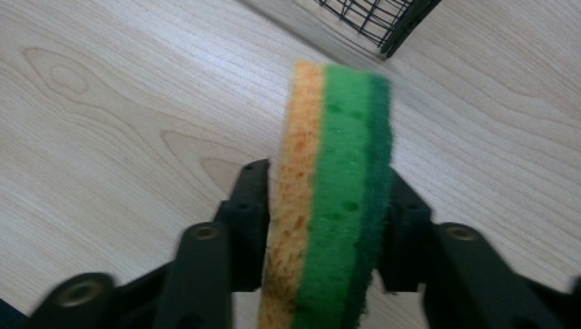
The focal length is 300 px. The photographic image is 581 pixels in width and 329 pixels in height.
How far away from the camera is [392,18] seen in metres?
0.169

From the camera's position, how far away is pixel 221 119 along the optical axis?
0.566 feet

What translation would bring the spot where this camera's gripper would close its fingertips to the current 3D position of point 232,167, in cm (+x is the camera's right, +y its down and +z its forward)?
(-4.2, -0.4, 6.0)

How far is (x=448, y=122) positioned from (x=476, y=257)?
0.411 feet

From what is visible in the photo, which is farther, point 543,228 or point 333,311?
point 543,228

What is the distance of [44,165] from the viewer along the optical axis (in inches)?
6.94

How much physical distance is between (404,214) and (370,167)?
19mm

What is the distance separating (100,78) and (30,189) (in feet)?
0.257

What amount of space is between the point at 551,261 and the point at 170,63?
244 mm

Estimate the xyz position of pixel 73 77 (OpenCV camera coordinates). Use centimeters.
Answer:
(-12.9, -5.2, 17.6)

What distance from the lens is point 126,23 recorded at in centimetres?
17.6

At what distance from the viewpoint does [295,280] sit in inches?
2.83

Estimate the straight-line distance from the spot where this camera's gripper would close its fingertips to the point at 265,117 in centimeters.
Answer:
7.2

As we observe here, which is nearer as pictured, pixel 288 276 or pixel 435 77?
pixel 288 276

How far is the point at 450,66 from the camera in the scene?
0.168 m

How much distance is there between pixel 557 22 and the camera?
16.6 cm

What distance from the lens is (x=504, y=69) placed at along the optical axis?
0.167 m

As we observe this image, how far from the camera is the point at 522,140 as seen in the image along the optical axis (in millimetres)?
166

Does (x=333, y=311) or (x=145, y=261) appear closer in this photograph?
(x=333, y=311)

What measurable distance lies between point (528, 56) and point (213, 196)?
0.195 meters

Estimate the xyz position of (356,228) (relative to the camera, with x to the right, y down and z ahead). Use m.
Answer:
(0.016, 0.015, 0.071)

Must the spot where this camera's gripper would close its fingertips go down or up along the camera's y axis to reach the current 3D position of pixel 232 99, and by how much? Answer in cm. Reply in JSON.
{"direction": "up", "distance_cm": 4.4}

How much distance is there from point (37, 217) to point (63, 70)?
0.089 m

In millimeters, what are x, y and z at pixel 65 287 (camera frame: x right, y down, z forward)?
(-42, 23, 55)

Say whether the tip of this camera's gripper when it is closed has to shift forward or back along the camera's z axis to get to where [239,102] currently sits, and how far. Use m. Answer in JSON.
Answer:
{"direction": "forward", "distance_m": 0.060}
